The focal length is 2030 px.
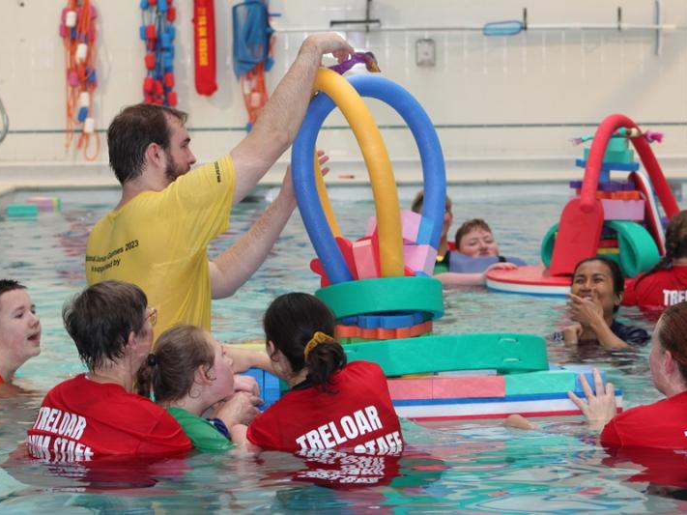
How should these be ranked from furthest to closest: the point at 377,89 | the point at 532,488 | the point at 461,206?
the point at 461,206 → the point at 377,89 → the point at 532,488

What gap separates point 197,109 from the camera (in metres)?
25.4

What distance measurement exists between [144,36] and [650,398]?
16.8m

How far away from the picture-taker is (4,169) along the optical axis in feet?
80.7

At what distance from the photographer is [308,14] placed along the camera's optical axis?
25.5m

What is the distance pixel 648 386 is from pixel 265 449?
8.64 feet

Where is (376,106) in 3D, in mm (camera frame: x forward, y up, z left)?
(25098, 1867, -407)

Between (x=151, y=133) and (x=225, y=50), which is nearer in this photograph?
(x=151, y=133)

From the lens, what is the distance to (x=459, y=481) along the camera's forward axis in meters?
6.47

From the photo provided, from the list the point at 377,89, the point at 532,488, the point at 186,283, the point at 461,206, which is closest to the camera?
the point at 532,488

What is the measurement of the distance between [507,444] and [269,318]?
1.15 m

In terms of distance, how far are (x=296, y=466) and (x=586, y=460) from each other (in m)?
1.00

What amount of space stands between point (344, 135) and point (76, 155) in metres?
3.35

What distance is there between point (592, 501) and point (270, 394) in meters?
2.29

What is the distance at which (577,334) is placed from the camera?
10.5 m

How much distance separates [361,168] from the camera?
80.9 ft

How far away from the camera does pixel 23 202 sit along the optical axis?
22070 mm

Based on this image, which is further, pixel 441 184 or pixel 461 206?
pixel 461 206

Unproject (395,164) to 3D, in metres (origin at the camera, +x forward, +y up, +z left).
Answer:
(24.81, 1.14, -0.64)

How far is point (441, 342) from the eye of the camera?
7842 mm

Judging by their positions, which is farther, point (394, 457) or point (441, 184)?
point (441, 184)

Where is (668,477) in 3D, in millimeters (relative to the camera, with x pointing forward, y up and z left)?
(6340, -689, -1016)

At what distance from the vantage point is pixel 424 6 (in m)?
25.5
